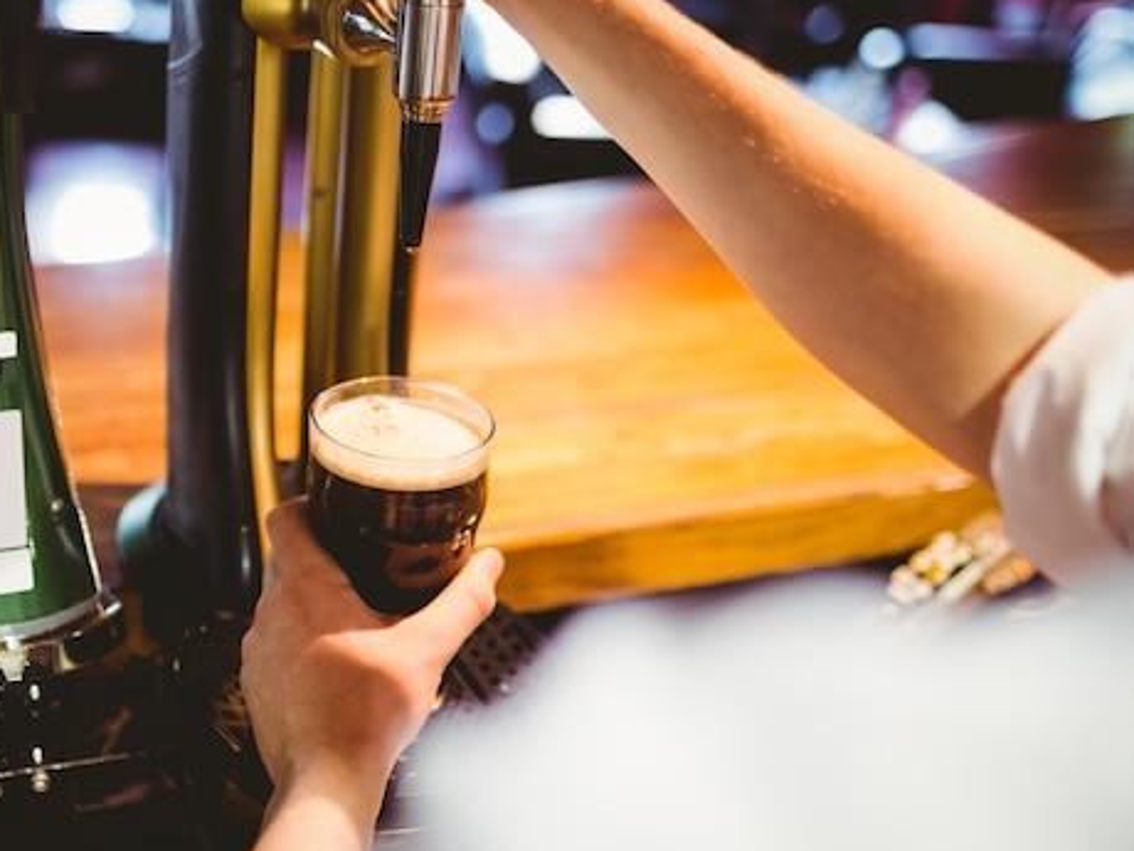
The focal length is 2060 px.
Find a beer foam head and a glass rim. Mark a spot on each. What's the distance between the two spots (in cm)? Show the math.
Beer foam head: pixel (400, 442), depth ≈ 93.1 cm
Glass rim: pixel (407, 388), depth ≈ 98.4 cm
Offset across the image ≈ 2.6 cm
Depth offset = 98.4 - 93.1 = 5.3 cm
Distance = √(offset across the image² + depth offset²) = √(2.6² + 5.3²) = 5.9 cm
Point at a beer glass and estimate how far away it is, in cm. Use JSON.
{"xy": [398, 484], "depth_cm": 89.9}
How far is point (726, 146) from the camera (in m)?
0.898
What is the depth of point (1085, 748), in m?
0.862
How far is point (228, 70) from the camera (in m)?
0.995
